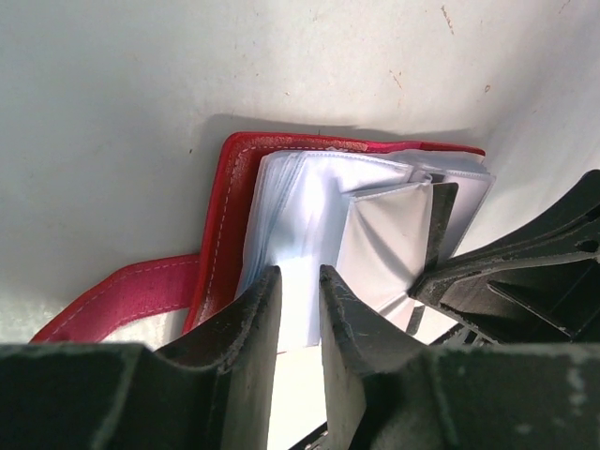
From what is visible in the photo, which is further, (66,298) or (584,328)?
(584,328)

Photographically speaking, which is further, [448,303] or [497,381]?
[448,303]

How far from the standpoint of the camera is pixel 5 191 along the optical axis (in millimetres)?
83

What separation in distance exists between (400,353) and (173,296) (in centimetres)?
7.9

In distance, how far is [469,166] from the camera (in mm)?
188

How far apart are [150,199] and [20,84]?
0.039 meters

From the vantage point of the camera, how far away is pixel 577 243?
0.611ft

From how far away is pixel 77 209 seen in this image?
95mm

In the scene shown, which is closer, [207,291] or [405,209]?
[207,291]

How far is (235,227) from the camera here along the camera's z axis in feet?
0.421

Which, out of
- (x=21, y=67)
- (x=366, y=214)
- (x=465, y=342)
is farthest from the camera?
(x=465, y=342)

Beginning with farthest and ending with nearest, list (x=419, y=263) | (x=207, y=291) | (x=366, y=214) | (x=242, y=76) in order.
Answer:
(x=419, y=263)
(x=366, y=214)
(x=207, y=291)
(x=242, y=76)

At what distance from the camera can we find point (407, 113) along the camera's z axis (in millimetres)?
159

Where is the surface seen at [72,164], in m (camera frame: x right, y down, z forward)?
(-0.050, -0.013, 0.089)

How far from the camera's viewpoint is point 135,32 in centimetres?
8.3

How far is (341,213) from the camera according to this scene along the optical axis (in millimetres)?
151

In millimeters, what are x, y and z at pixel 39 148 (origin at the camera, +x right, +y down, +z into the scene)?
(-54, -16, 83)

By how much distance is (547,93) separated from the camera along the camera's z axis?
239mm

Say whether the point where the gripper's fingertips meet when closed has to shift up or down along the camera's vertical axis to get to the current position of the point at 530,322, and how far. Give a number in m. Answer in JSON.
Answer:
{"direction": "down", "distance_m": 0.032}

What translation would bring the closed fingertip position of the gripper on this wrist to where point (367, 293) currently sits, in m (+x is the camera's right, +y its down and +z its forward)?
(0.032, 0.013, 0.035)

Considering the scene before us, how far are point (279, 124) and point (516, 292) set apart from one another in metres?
0.151

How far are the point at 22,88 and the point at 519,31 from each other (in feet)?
0.640

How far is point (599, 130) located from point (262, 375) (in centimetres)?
40.4

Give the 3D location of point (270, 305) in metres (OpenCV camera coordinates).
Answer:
(-0.009, 0.024, 0.118)

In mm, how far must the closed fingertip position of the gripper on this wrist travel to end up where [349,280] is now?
33

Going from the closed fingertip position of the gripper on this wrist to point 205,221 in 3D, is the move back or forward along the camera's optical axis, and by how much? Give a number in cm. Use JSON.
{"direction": "back", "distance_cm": 2.7}

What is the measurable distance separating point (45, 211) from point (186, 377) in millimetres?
69
